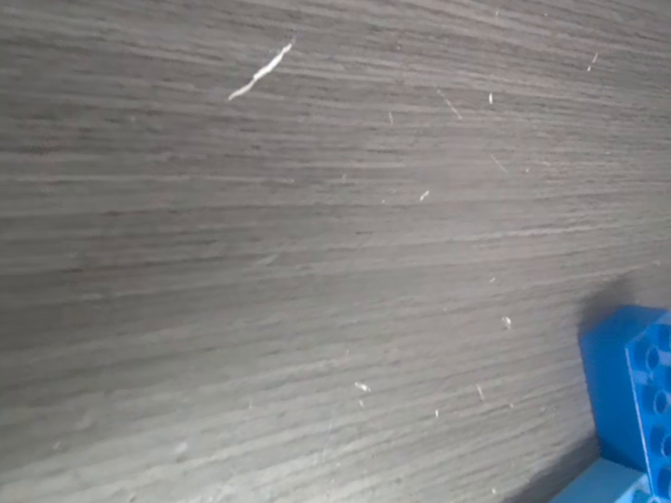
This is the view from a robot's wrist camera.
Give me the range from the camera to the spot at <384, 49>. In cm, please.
About 16.6 cm.
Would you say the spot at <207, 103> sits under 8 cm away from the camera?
No.
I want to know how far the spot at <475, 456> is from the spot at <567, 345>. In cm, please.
About 5.5 cm.
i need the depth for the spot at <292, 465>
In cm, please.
About 15.2 cm.
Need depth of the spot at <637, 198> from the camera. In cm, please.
About 23.4 cm.
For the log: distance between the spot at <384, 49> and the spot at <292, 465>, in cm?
About 11.0 cm.
